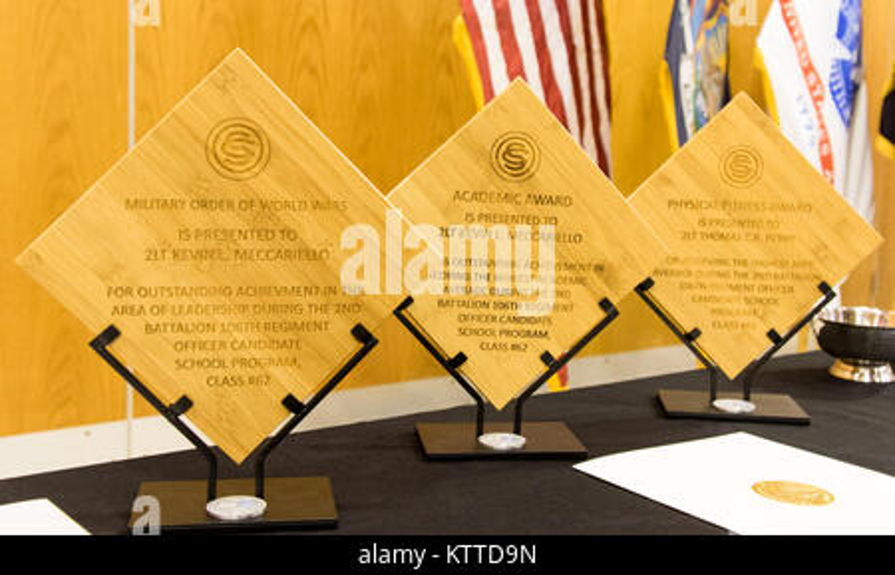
I need the width of the black metal plaque stand at column 271, row 490. About 0.195 m.
Please report the distance between the lens and the black metal plaque stand at column 271, row 490. About 1.023 m.
